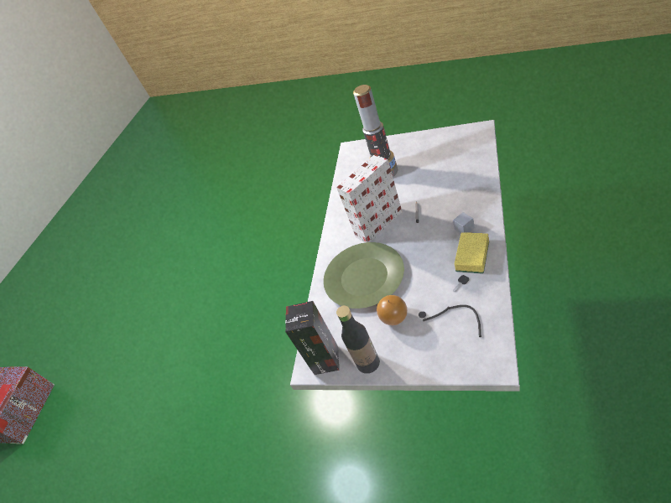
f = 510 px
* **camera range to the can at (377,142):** 1.6 meters.
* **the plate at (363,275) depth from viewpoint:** 1.5 meters.
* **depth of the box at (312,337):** 1.2 meters.
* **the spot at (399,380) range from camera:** 1.2 meters.
